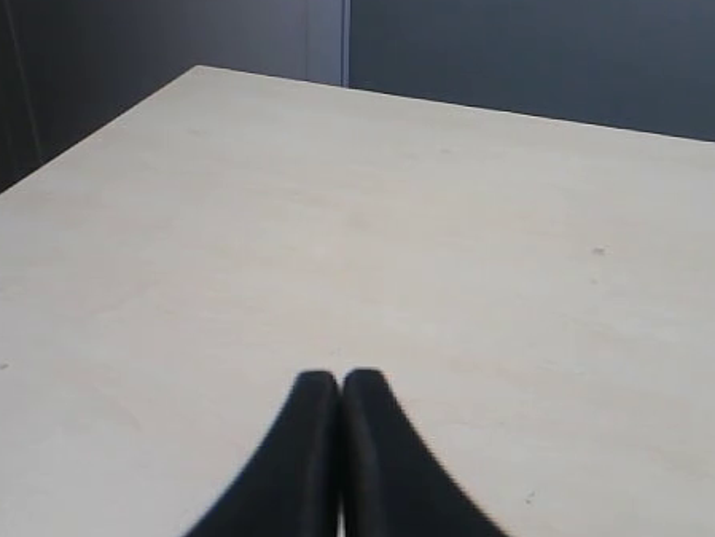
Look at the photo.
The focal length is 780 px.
nearer to lens (the surface at (365, 293) / the surface at (397, 161))	surface at (365, 293)
3D dist the surface at (320, 462) to the surface at (685, 61) (centimetres)	103
the surface at (320, 462) depth (centimetres)	9
Euclidean the surface at (273, 507)–the surface at (150, 313) (centimetres)	39
straight-line distance the surface at (357, 48) to the surface at (365, 293) (centimetres)	71
distance camera to the surface at (273, 507) (centimetres)	8
